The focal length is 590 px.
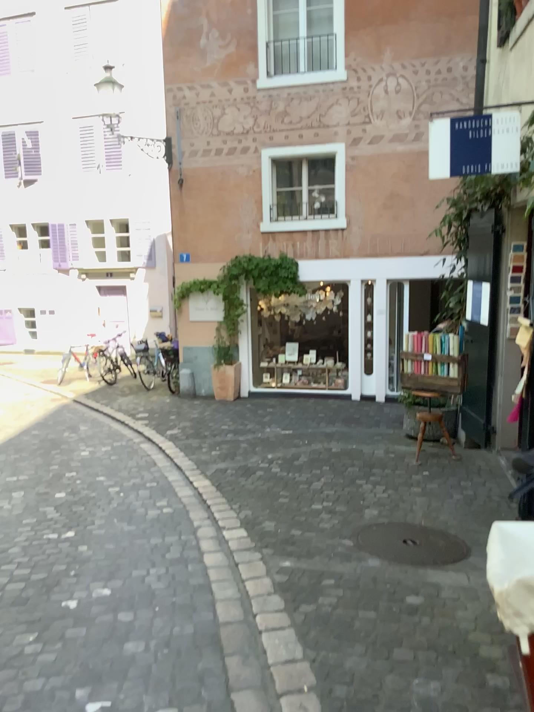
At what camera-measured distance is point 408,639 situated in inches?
99.0

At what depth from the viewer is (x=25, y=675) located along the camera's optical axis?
2393mm

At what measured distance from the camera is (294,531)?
3.92 m

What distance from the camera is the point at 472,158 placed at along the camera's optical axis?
4.12m

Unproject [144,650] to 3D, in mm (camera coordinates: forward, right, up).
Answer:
(2531, -529, -1272)

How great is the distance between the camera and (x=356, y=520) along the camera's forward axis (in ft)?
13.7

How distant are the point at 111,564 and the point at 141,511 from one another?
0.97 metres

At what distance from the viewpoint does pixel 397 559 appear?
3434 millimetres

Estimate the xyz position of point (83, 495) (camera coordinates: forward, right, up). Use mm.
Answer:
(4895, -1530, -1170)

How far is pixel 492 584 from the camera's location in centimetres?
138

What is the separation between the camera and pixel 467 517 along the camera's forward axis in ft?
14.7

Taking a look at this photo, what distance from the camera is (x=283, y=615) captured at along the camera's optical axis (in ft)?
9.06

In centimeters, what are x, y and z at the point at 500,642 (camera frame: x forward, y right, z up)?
(250, 98, -122)

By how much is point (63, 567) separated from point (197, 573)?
814 mm

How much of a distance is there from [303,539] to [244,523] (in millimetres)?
544
